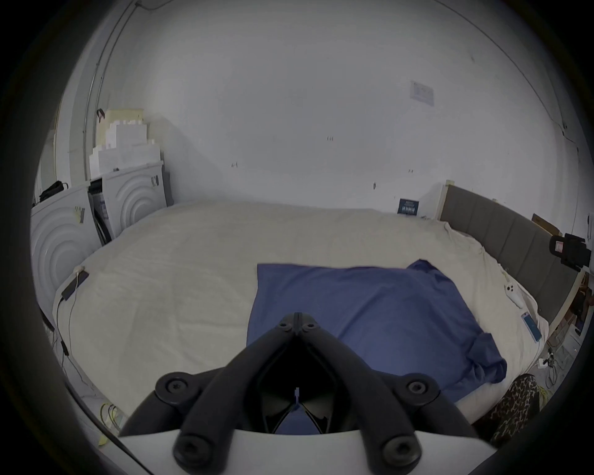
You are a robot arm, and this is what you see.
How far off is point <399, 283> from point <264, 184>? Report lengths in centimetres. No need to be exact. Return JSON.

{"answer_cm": 102}

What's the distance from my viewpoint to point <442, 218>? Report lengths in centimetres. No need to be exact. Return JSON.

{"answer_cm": 102}

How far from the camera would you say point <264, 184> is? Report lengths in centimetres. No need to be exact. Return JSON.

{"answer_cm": 117}

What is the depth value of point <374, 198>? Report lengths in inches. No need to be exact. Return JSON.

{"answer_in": 45}

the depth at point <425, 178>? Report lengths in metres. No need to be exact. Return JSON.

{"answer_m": 1.04}

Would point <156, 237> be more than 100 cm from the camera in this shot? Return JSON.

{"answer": false}

